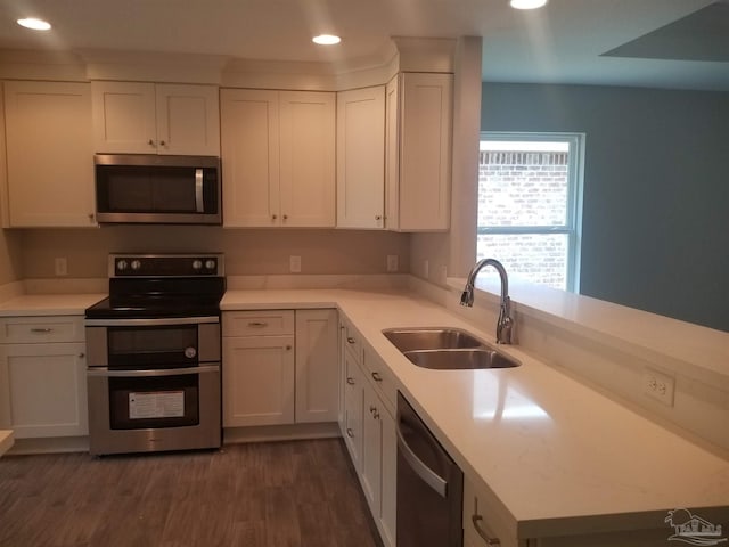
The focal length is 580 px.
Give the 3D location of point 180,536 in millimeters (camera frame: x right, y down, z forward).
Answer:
(-808, 1153, 2533)

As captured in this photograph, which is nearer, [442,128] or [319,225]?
[442,128]

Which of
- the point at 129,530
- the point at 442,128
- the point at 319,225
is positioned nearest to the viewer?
the point at 129,530

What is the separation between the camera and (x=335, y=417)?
3574 millimetres

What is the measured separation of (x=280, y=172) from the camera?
12.2 ft

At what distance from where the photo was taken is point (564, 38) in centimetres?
311

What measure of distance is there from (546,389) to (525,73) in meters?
2.94

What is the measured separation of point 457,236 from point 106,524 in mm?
2231

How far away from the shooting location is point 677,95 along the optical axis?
4652 millimetres

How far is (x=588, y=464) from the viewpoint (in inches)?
49.1

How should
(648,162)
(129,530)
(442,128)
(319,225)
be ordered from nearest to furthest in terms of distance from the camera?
(129,530), (442,128), (319,225), (648,162)

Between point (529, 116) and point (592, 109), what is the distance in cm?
53

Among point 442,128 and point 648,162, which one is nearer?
point 442,128

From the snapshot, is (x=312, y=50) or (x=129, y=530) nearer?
(x=129, y=530)

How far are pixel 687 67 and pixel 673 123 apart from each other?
814mm

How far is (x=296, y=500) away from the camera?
9.35 feet

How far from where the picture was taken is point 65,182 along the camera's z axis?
138 inches

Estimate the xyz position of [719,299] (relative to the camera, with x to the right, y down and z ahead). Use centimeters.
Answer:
(297, 21, 483)

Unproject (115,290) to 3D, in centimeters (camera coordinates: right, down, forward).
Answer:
(-159, 11, 368)

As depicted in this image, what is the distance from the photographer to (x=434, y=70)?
316cm

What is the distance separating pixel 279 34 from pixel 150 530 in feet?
8.17

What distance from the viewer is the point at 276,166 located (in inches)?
146

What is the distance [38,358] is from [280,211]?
5.41 ft
